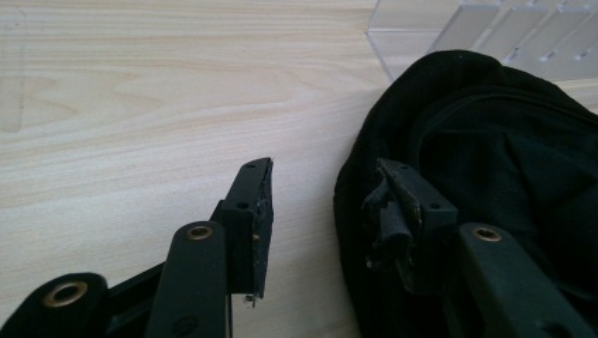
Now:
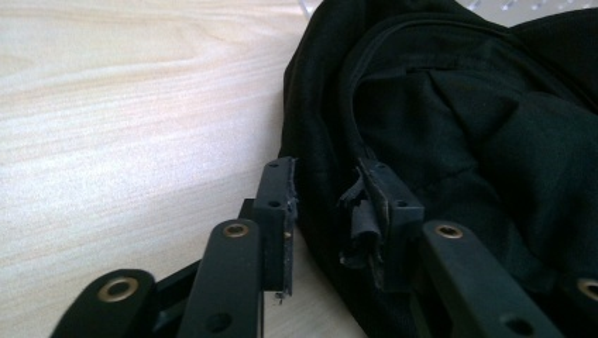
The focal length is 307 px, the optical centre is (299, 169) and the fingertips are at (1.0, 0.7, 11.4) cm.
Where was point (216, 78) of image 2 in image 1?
[307, 118]
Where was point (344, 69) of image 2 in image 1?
[423, 114]
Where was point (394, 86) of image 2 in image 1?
[466, 139]
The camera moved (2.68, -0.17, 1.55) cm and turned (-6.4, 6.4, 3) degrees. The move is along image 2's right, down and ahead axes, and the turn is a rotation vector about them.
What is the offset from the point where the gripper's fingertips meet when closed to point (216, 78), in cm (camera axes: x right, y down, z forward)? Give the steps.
Same point in image 1: (307, 118)
Lens distortion: small
With the camera's turn undone = (307, 118) rotated by (6.4, -6.4, -3) degrees = (269, 82)
Parallax in x = 269 - 216 = 53 px
Pixels from centre = 269 - 299 = -30 px
Depth = (focal length · move right - pixels from centre · move ahead) / parallax = (307 · 2.68 - (-30) · 1.55) / 53 = (822.76 - (-46.5)) / 53 = 869.26 / 53 = 16.4 cm
Right of the camera = (x - centre x) · depth / focal length = (216 - 299) · 16.4 / 307 = -4.4 cm
Down from the camera = (y - centre y) · depth / focal length = (78 - 169) · 16.4 / 307 = -4.9 cm
Offset = (right, down, depth) - fingertips = (-4.4, -4.9, 16.4) - (1.0, 0.7, 11.4) = (-5.4, -5.6, 5.0) cm
Between the fingers? no
